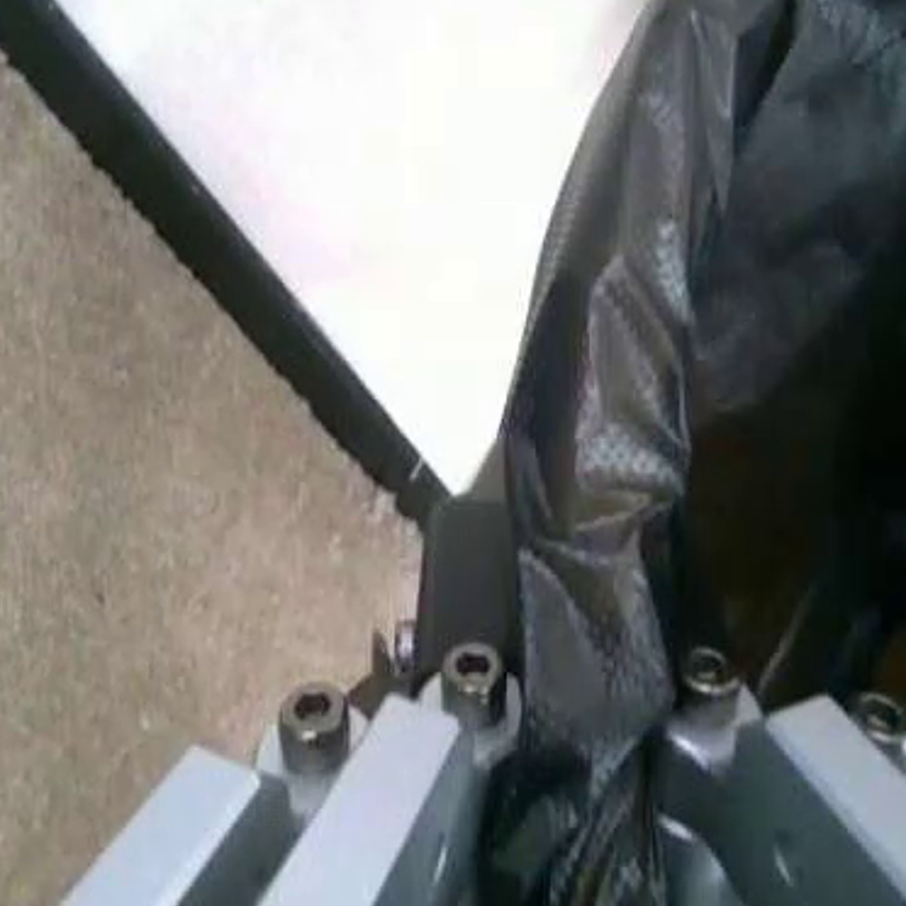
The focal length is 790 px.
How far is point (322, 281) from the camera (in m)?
0.54
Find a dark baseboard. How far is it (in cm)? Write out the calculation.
Pixel: (181, 198)
Edge pixels: (141, 212), (189, 170)
Apparent size = √((189 − 141)² + (212 − 170)²) = 64 px
True size ≈ 4.2 cm
Distance = focal length × true size / apparent size = 790 × 4.2 / 64 = 51.8 cm
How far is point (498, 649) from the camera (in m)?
0.10
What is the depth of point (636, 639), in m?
0.09
